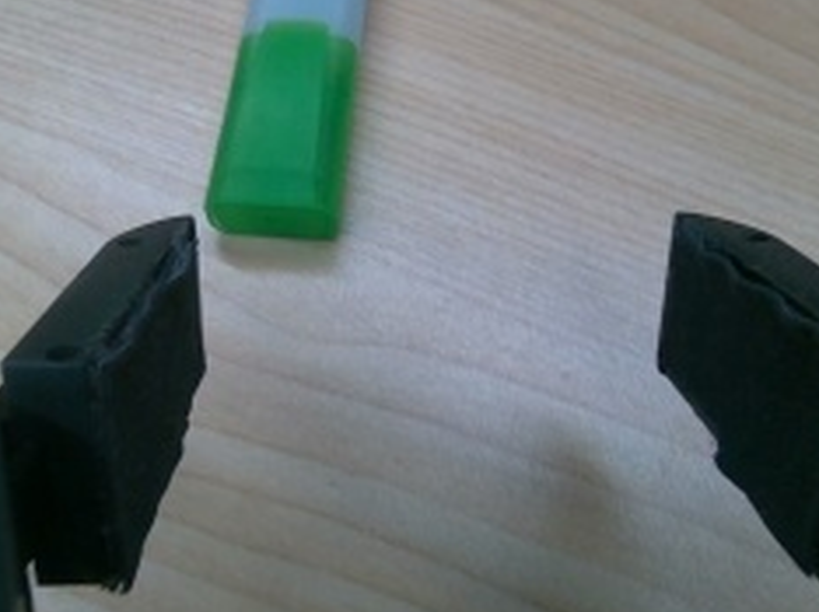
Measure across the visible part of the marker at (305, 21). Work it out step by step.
Physical span ≈ 2.2 cm
Edge pixels: (251, 15), (358, 28)
Apparent span = √((358 − 251)² + (28 − 15)²) = 108 px
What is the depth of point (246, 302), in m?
0.138
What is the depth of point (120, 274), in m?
0.079
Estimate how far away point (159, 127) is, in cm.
15.8
